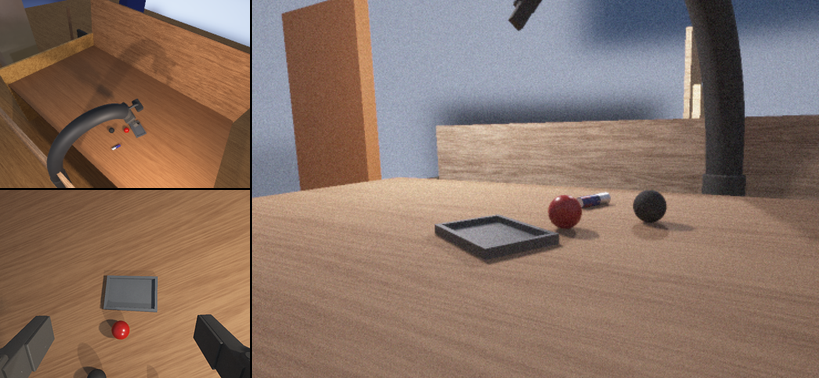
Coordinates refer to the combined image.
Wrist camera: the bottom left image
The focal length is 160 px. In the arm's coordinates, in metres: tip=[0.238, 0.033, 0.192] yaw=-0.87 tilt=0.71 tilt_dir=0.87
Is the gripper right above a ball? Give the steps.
Ball: at (120, 330)
Spot straight below the gripper: (140, 333)
Error right in the picture ≈ -0.042 m
Error up in the picture ≈ 0.006 m
Picture right, in the arm's axes = (cos(yaw), sin(yaw)) = (cos(-0.87), sin(-0.87)) = (0.645, -0.764)
Picture up, in the arm's axes = (-sin(yaw), cos(yaw)) = (0.764, 0.645)
Move = error right × picture right + error up × picture up = -0.042 × (0.645, -0.764) + 0.006 × (0.764, 0.645) = (-0.023, 0.036) m
Goal = tip + move = (0.238, 0.033) + (-0.023, 0.036) = (0.215, 0.069) m
Distance to move = √((-0.023)² + 0.036²) = 0.043 m
Lined up (within 0.02 m)? 0.043 ≥ 0.02, so no
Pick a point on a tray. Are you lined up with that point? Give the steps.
Tray: at (131, 293)
Spot straight below the gripper: (140, 333)
Error right in the picture ≈ -0.020 m
Error up in the picture ≈ 0.099 m
Picture right, in the arm's axes = (cos(yaw), sin(yaw)) = (cos(-0.87), sin(-0.87)) = (0.645, -0.764)
Picture up, in the arm's axes = (-sin(yaw), cos(yaw)) = (0.764, 0.645)
Move = error right × picture right + error up × picture up = -0.020 × (0.645, -0.764) + 0.099 × (0.764, 0.645) = (0.063, 0.079) m
Goal = tip + move = (0.238, 0.033) + (0.063, 0.079) = (0.301, 0.112) m
Distance to move = √(0.063² + 0.079²) = 0.101 m
Lined up (within 0.02 m)? 0.101 ≥ 0.02, so no
